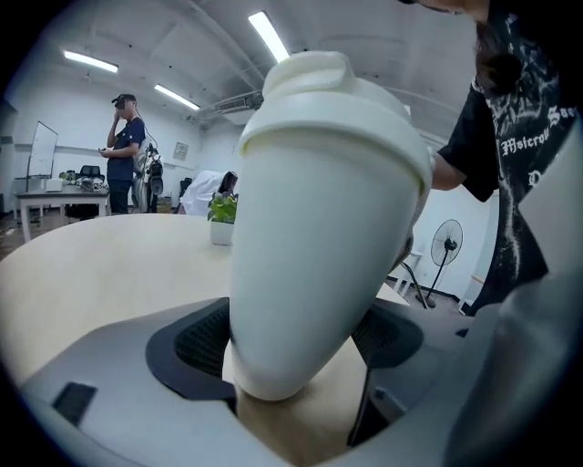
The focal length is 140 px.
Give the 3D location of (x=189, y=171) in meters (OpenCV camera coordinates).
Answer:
(-3.543, -2.117, 3.960)

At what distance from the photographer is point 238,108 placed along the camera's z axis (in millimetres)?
2481

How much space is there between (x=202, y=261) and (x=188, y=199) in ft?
2.882

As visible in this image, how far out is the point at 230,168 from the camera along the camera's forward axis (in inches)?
138.64

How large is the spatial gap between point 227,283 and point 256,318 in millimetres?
172

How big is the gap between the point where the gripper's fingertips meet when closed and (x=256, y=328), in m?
0.044

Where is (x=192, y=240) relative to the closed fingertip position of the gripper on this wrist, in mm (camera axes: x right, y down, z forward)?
(-303, -30, 251)

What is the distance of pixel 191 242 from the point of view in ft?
1.135

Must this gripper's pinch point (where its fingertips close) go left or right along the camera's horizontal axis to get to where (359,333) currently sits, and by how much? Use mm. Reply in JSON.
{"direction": "right", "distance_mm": 54}

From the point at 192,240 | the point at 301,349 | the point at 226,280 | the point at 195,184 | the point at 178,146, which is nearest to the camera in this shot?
the point at 301,349

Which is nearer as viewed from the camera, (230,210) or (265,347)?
(265,347)

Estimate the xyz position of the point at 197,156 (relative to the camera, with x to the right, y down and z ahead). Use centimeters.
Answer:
(-336.9, -272.6, 401.2)

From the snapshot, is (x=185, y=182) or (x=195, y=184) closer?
(x=195, y=184)

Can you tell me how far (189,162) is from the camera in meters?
3.837

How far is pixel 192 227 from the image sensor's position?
0.471 metres

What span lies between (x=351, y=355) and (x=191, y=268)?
30.3 centimetres

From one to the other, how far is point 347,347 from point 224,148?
4861 mm

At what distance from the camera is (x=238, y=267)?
0.093m

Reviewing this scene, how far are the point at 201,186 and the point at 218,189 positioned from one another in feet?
0.548

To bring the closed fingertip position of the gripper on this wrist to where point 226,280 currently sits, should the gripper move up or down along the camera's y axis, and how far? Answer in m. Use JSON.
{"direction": "down", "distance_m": 0.036}

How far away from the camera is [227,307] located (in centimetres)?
10.8

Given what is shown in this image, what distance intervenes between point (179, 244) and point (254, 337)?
0.351m

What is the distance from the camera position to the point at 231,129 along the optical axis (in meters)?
3.462

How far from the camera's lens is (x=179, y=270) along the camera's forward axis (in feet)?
0.709

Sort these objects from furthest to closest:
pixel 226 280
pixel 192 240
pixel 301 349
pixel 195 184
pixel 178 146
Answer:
pixel 178 146 > pixel 195 184 > pixel 192 240 > pixel 226 280 > pixel 301 349

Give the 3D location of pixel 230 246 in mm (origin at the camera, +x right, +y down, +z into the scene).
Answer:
(-183, 43, 391)

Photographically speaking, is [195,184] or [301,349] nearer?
[301,349]
